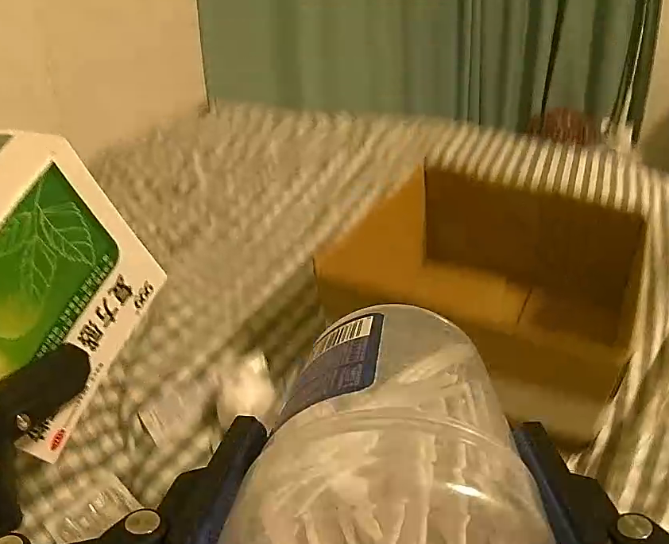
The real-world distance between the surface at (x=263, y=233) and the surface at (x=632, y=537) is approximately 20 inches.
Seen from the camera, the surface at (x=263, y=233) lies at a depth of 21 inches.
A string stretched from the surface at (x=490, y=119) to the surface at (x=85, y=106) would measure 81 inches.
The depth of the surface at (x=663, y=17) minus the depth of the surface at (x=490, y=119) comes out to -31 inches.
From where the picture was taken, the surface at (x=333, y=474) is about 3 inches away.
